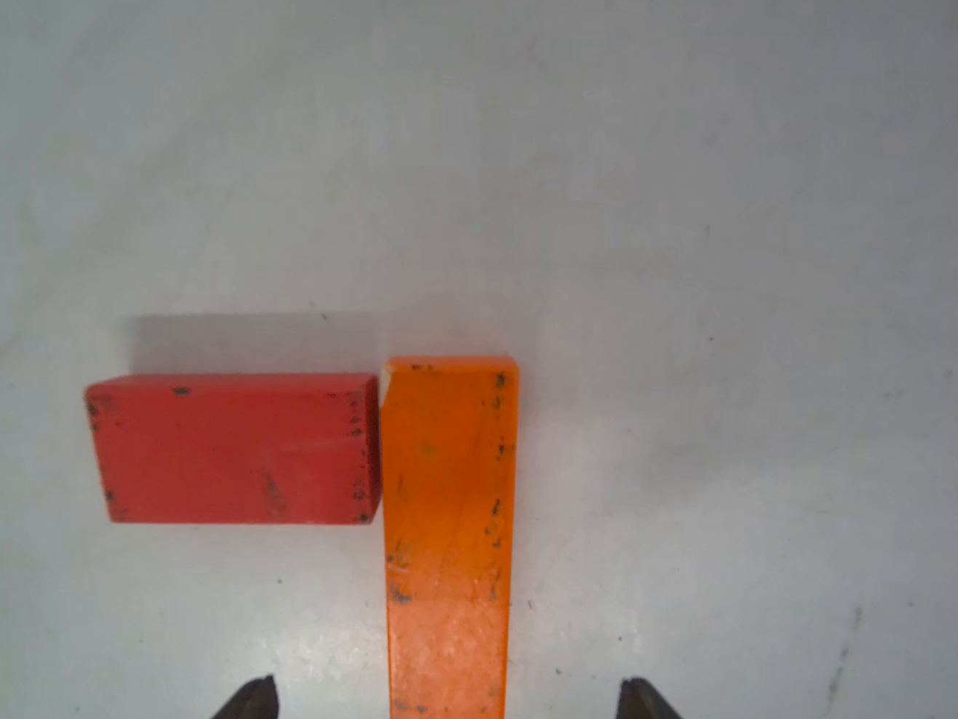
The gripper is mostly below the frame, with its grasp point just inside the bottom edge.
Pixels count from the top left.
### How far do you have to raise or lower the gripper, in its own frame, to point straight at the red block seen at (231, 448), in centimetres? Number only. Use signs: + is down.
-3.9

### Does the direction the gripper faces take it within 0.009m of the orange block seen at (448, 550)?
Nope

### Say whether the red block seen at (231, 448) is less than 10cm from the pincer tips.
Yep

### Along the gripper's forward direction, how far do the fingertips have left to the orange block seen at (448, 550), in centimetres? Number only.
2.0

